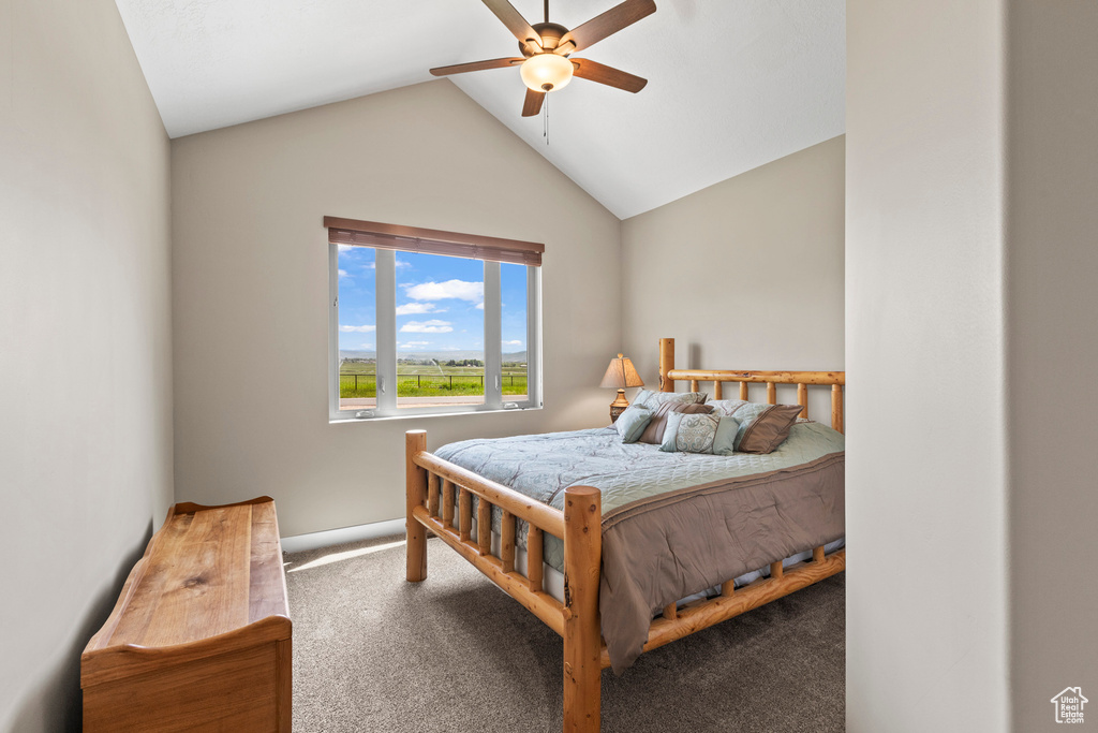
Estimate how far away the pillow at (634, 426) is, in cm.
307.2
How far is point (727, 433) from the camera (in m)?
2.662
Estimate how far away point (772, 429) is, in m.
2.697
